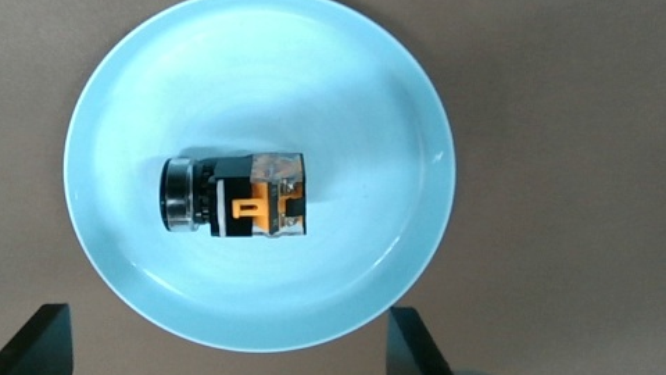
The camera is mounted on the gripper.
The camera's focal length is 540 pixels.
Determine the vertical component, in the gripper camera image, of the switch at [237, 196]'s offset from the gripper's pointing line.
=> up: 2.7 cm
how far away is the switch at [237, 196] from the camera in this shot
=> 23.9 cm
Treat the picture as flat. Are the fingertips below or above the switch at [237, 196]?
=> below
